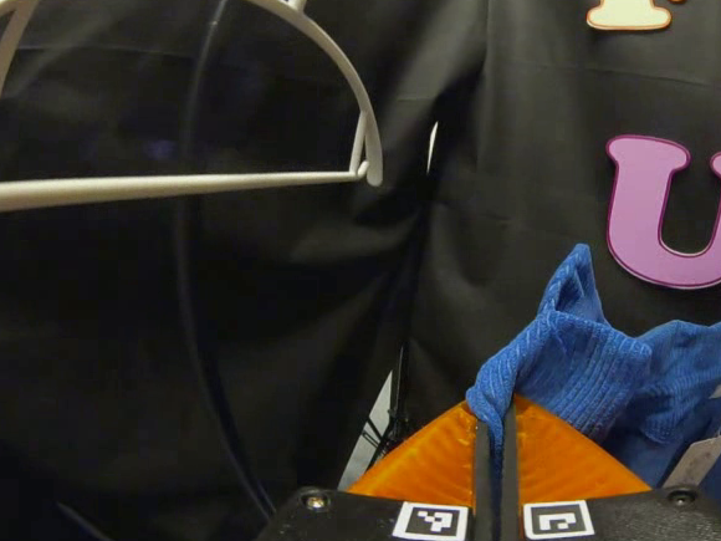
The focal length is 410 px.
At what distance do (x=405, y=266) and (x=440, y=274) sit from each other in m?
0.08

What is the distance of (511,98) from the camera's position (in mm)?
674

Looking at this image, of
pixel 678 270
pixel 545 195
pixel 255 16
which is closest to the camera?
pixel 255 16

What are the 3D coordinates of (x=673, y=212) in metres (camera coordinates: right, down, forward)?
(0.505, -0.098, 0.496)

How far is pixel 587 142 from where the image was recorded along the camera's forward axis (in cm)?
58.3

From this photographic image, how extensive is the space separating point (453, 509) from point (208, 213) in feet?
1.62

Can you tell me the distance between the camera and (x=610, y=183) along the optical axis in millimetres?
565

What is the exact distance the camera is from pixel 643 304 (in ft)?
1.82

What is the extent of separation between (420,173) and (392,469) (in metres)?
0.72

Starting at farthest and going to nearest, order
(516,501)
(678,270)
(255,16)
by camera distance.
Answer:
1. (678,270)
2. (255,16)
3. (516,501)

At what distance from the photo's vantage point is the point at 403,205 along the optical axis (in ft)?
2.44

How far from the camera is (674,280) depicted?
20.10 inches

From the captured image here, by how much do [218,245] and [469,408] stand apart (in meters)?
0.46

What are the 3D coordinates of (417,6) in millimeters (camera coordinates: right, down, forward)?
(64, -561, 601)

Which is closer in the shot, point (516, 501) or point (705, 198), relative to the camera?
point (516, 501)

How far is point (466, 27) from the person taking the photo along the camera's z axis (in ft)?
2.19

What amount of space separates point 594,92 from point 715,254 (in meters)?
0.40

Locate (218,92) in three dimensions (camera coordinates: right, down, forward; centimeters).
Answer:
(-20.3, -24.1, 44.9)

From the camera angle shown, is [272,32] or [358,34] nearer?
[272,32]

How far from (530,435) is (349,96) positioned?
2.041ft

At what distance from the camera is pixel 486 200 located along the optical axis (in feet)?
2.41

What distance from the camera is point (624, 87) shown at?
0.52 meters

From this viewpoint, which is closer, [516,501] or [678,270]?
[516,501]
